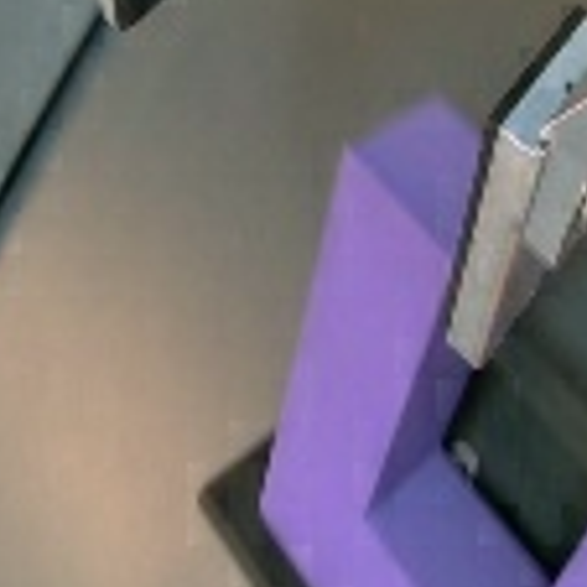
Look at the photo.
If I'm looking through this camera, how far away is the surface at x=454, y=23? Reply in plain English.

259 millimetres or so.

Any idea how far the surface at x=90, y=225 is from the surface at x=511, y=563? Reply in plain English.

approx 187 millimetres

What's the z-distance of the surface at x=18, y=153 from the camera? Reply in plain English.

324 millimetres from the camera.

Of the surface at x=511, y=563 and the surface at x=90, y=225, which has the smaller depth? Reply in plain English.

The surface at x=511, y=563, I think.

Okay, how far behind the surface at x=418, y=319 does the surface at x=49, y=174 sit? Reply in plain English.

162 millimetres more distance.

How far is the surface at x=153, y=127 from where the picture was taken? Reply in plain English.

Depth: 305 millimetres.

How long would a straight line from the surface at x=49, y=174 to the surface at x=418, y=319 be? Reply in plain English.

I'd say 207 millimetres.

Work out how far the surface at x=153, y=127 is from the surface at x=454, y=23. Reply in plain English.

Just about 115 millimetres.

